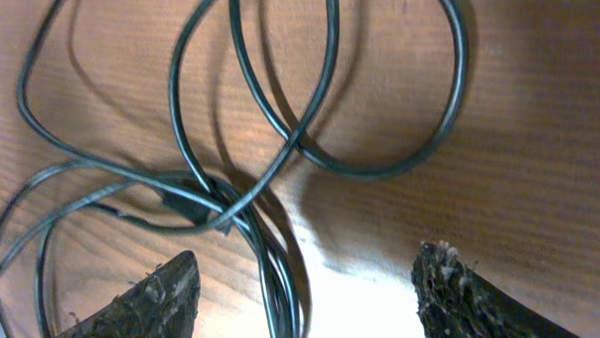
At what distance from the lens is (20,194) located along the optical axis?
0.703ft

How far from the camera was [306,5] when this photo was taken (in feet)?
0.467

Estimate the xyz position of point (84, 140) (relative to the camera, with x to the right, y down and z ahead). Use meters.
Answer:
(-0.130, -0.017, 0.193)

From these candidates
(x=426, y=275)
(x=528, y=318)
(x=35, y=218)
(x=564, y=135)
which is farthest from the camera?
(x=35, y=218)

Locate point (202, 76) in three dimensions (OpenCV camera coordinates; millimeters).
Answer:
(-50, -47, 162)

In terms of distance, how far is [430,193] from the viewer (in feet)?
0.402

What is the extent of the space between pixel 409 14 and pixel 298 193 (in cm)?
8.6

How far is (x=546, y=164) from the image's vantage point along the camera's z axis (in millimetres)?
109

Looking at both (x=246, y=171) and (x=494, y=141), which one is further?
(x=246, y=171)

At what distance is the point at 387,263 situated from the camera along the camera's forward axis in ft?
0.419

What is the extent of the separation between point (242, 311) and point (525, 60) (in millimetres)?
154

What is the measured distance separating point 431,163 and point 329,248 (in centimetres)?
5.4

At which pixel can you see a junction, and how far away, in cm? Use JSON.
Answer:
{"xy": [199, 202], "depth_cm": 15.6}

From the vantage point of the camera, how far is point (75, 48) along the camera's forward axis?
0.198 m

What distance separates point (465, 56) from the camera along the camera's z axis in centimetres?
11.8

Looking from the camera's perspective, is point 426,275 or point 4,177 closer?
point 426,275

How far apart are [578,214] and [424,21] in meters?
0.087

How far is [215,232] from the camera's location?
0.157 m
